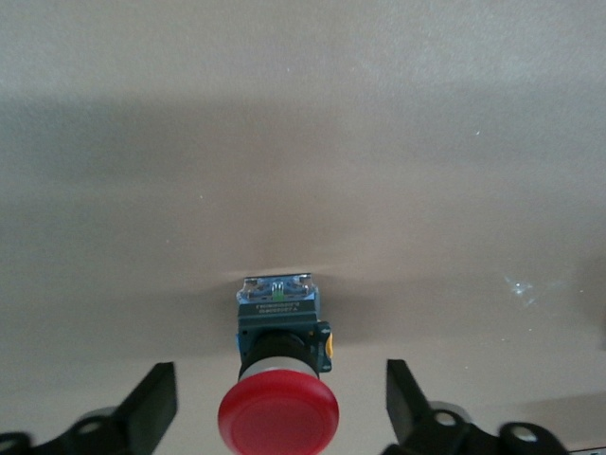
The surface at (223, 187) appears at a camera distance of 16.2 centimeters.
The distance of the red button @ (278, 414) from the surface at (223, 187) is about 9.5 centimeters.
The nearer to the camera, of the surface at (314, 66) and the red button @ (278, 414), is the red button @ (278, 414).
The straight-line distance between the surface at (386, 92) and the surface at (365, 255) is 7.5 centimeters.
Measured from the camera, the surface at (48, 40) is 13.8 centimeters away.
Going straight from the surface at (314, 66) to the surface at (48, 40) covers 10.1 centimeters.
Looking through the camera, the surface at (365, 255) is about 17.9 centimeters away.
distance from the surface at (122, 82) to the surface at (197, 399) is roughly 16.3 centimeters
